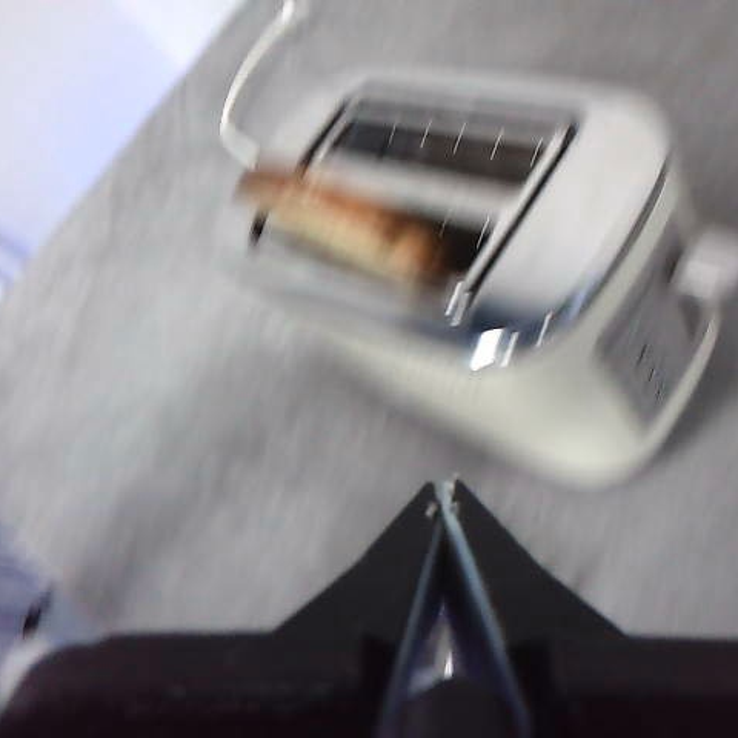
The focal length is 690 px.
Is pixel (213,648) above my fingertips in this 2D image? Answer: No.
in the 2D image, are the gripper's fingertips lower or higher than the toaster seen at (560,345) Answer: In the 2D image, the gripper's fingertips appear lower than the toaster seen at (560,345).
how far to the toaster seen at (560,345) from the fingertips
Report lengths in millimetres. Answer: About 162 mm straight-line.
